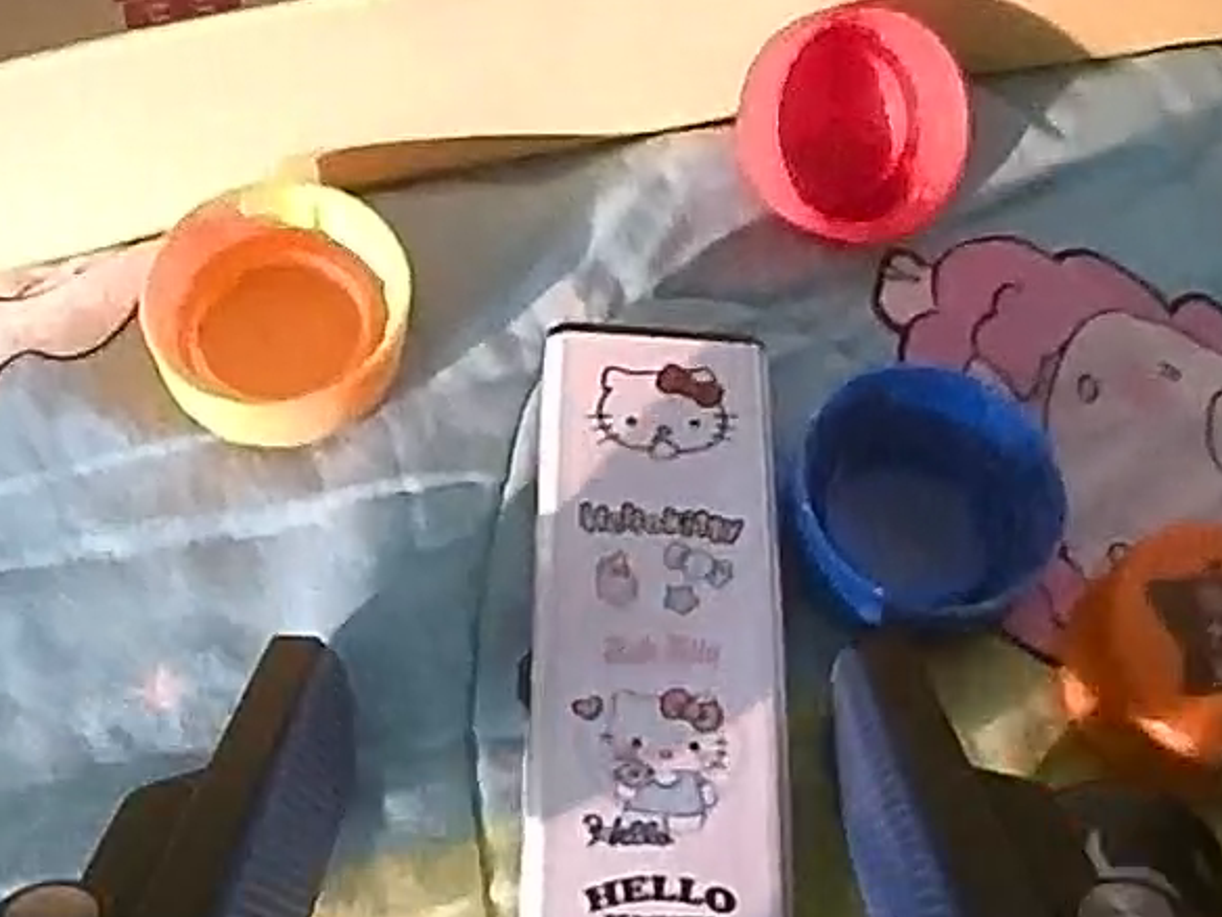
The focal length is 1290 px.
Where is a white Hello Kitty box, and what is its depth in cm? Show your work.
Location: (658, 698)
Opposite edges: (528, 694), (785, 694)
Size in pixels = 785 - 528 = 257 px
True size: about 2.4 cm
Distance from the camera = focal length * true size / size in pixels = 1290 * 2.4 / 257 = 12.0 cm
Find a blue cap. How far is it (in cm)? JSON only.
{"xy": [930, 499], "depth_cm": 14.1}
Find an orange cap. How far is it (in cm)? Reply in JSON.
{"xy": [281, 331], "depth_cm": 14.5}
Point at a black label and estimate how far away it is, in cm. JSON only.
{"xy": [1191, 635], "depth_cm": 12.3}
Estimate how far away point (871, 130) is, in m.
0.167
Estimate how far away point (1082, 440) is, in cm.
15.1
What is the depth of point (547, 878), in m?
0.107
